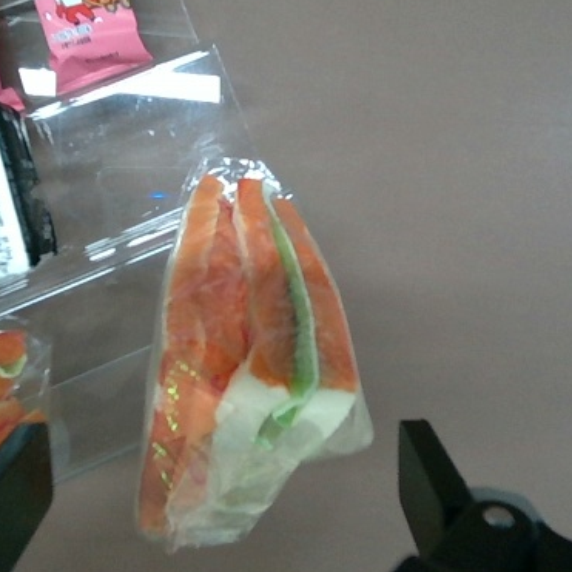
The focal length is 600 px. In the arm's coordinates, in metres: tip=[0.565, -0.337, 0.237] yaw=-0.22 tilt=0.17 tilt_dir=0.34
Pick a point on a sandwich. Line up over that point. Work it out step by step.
Sandwich: at (248, 363)
Where the gripper would land: (229, 422)
Offset right in the picture ≈ 0.005 m
Offset up in the picture ≈ 0.019 m
Picture right, in the arm's axes = (cos(yaw), sin(yaw)) = (cos(-0.22), sin(-0.22)) = (0.976, -0.218)
Picture up, in the arm's axes = (-sin(yaw), cos(yaw)) = (0.218, 0.976)
Move = offset right × picture right + offset up × picture up = 0.005 × (0.976, -0.218) + 0.019 × (0.218, 0.976) = (0.009, 0.017) m
Target = tip + move = (0.565, -0.337) + (0.009, 0.017) = (0.574, -0.320) m
Distance to move = √(0.009² + 0.017²) = 0.019 m
Lined up to begin with (within 0.02 m)? 0.019 < 0.02, so yes
